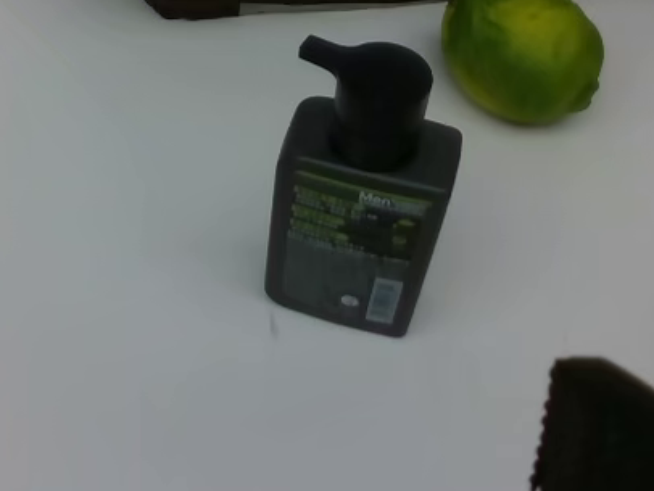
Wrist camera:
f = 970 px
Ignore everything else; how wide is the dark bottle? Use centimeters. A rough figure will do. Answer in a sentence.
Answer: It measures about 6 centimetres.
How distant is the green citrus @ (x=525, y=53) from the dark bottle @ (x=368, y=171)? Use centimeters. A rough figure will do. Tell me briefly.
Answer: approx 16 centimetres
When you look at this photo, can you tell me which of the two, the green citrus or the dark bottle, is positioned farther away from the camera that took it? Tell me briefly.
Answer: The green citrus.
